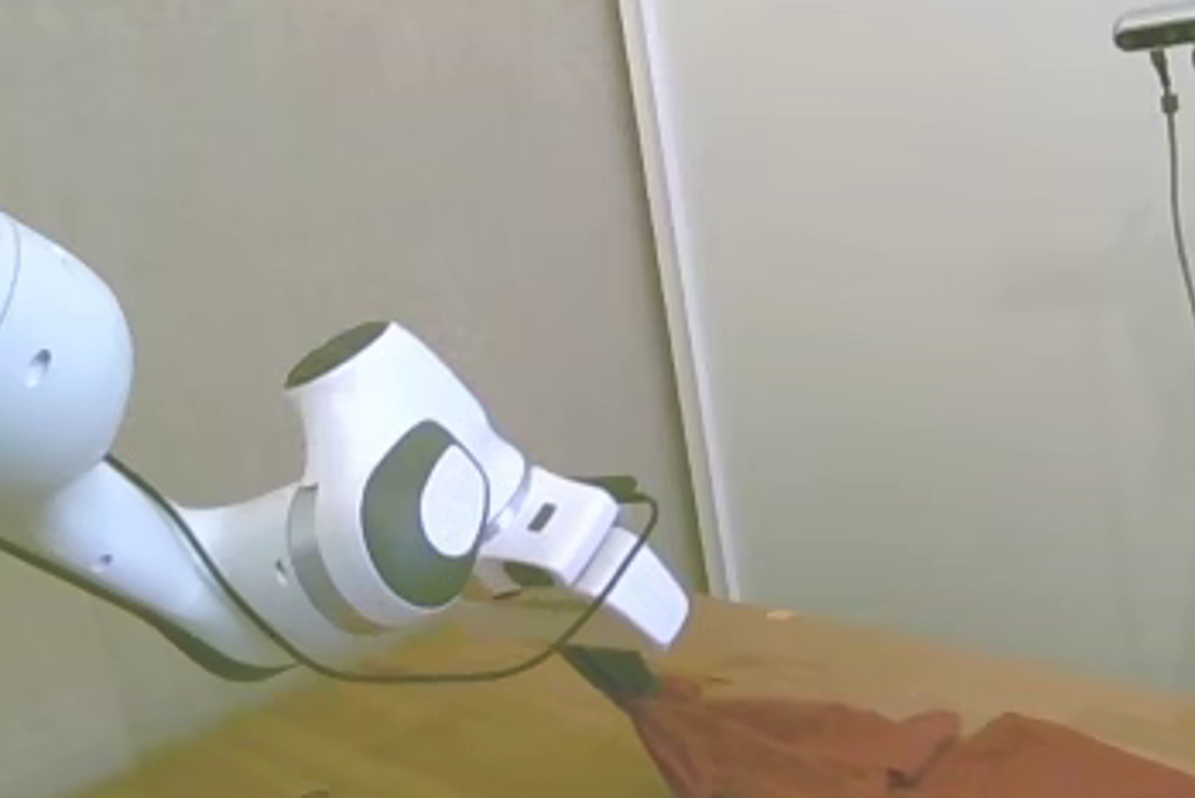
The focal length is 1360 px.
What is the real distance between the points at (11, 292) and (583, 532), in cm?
35.0
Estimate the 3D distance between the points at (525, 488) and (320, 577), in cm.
14.9
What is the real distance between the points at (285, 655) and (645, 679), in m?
0.262
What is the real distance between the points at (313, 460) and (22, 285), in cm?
22.2
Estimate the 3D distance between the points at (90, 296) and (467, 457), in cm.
23.7
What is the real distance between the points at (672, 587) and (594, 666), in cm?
12.6
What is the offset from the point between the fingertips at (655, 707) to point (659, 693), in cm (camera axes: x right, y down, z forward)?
0.3, -1.2, -1.0
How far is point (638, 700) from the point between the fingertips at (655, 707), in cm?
2.9
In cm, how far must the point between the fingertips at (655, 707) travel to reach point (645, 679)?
3.5
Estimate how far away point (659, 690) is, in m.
0.942
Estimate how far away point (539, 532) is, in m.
0.803
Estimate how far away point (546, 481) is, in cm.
83.1
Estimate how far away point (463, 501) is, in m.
0.733
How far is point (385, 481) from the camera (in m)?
0.700
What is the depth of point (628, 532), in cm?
81.9
